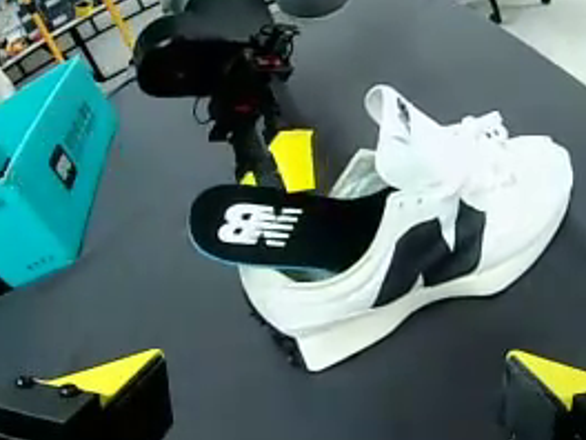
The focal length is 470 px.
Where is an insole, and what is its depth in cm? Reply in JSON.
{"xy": [240, 225], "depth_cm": 29.5}
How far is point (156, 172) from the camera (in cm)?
65.2
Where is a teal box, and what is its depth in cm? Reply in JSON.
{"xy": [27, 165], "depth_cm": 50.7}
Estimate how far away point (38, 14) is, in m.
2.333
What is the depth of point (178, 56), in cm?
31.0
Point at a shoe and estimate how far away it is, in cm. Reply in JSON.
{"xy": [471, 210], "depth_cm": 34.1}
